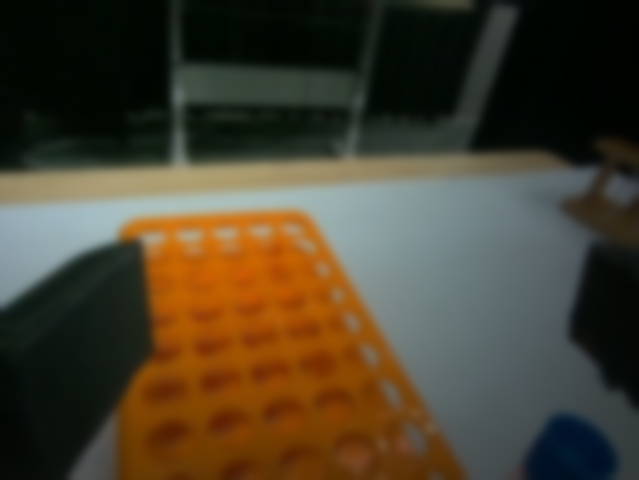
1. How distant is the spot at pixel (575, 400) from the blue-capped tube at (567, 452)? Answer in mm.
198
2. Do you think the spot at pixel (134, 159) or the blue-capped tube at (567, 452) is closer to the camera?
blue-capped tube at (567, 452)
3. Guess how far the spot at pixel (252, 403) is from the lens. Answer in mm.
181
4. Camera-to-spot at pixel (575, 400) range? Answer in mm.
269
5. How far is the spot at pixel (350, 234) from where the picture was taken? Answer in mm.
385
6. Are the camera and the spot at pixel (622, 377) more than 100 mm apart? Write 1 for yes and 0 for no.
0
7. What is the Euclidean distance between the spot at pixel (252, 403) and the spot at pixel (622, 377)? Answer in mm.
140
